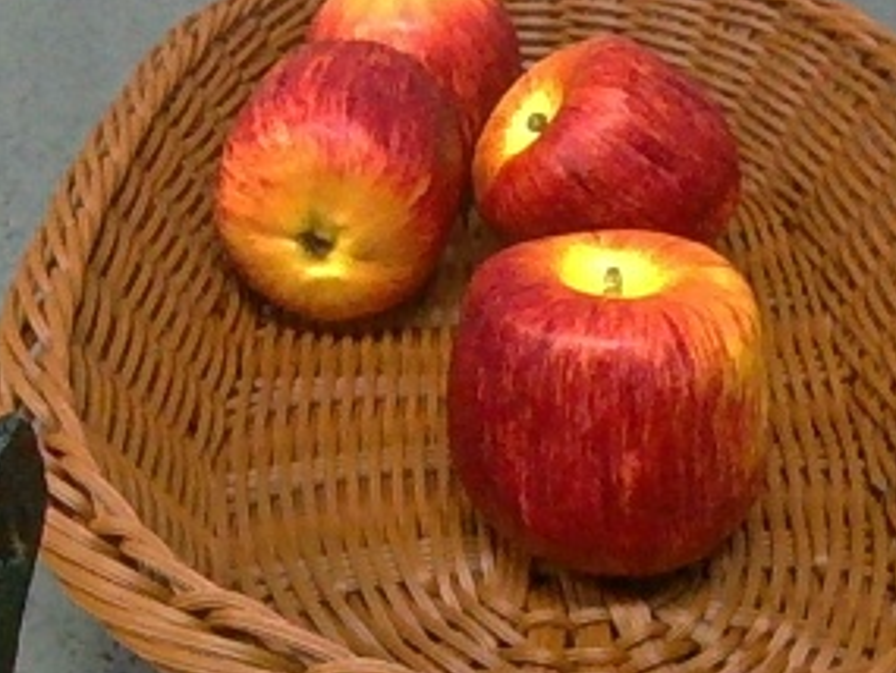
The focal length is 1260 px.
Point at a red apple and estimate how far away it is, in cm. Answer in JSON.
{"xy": [344, 161], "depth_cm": 30.9}
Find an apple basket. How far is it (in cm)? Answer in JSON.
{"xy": [259, 517], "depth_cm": 27.6}
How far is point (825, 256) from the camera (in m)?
0.365
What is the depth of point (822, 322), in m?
0.348
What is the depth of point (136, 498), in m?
0.238
